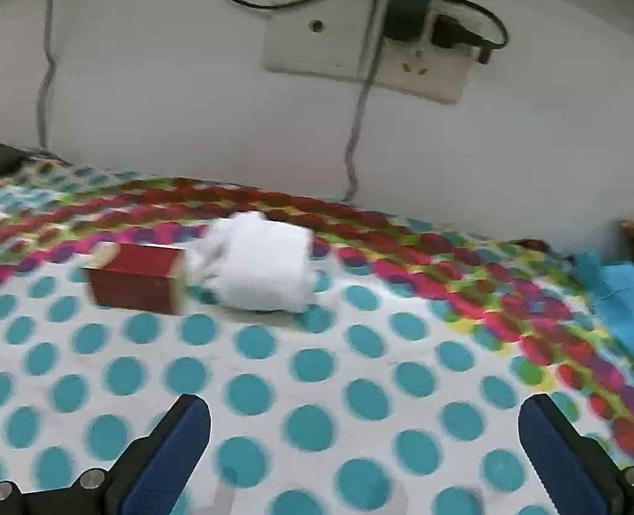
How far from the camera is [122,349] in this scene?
7.25 inches

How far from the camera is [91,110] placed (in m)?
0.352

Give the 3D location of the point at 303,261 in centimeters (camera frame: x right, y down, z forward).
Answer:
(-0.8, 0.2, 20.8)

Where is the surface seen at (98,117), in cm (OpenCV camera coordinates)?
(-25.1, -16.1, 35.5)

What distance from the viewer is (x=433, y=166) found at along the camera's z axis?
1.065ft

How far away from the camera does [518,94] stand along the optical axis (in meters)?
0.271

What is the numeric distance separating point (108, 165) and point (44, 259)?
0.183 m

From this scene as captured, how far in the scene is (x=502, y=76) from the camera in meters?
0.267

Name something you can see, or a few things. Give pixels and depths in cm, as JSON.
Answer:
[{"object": "red box", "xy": [137, 278], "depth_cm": 19.6}, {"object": "table", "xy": [304, 425], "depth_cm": 16.1}, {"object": "white rolled cloth", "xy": [258, 269], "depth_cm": 20.0}]

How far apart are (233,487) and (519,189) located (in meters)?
0.333

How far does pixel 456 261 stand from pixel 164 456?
270mm

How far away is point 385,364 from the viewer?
19.8cm

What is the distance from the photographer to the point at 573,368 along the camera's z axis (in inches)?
7.96

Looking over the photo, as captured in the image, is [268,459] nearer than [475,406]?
Yes

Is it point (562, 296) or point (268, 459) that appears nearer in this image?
point (268, 459)

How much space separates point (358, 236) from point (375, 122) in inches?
4.07

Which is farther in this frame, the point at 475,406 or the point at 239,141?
the point at 239,141

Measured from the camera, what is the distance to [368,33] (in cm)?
27.0
